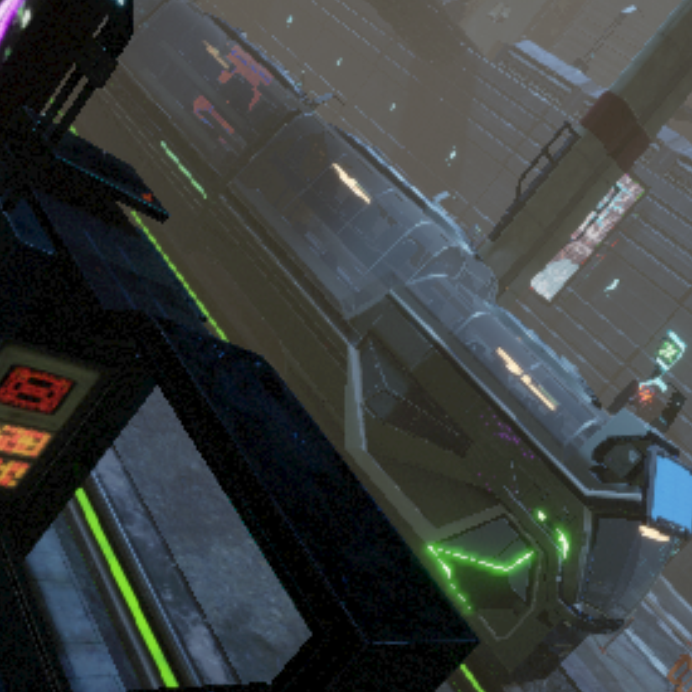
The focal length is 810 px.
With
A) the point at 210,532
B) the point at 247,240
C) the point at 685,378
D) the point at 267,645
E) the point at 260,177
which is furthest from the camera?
the point at 685,378

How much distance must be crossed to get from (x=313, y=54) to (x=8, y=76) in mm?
44035

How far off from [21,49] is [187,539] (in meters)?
7.32

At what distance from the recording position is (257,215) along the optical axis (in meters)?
21.6

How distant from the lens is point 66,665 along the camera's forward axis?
8.01 metres

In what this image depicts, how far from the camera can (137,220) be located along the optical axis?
25.8 meters

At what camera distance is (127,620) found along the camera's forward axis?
10.4m

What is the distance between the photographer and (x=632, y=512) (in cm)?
1251

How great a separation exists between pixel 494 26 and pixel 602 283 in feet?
108

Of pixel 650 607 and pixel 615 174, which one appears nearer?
pixel 615 174

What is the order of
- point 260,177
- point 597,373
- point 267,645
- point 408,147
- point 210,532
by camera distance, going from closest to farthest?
point 267,645 → point 210,532 → point 260,177 → point 597,373 → point 408,147

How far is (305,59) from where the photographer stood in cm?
5113

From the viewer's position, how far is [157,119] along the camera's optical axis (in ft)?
81.4

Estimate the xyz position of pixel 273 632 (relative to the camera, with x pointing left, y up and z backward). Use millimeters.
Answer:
(1032, -4432, -12401)

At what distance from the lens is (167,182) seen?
77.5ft

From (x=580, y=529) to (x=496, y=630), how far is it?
2477 mm

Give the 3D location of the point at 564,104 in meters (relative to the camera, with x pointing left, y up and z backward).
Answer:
(-10.62, 11.37, -38.01)

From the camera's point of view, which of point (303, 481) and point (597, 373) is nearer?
point (303, 481)

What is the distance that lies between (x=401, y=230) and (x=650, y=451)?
373 inches

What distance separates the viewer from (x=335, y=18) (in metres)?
50.2

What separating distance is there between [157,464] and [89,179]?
8118 millimetres

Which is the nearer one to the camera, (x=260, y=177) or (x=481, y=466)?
(x=481, y=466)

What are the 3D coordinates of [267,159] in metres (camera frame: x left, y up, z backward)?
(1.81, 4.77, -22.25)
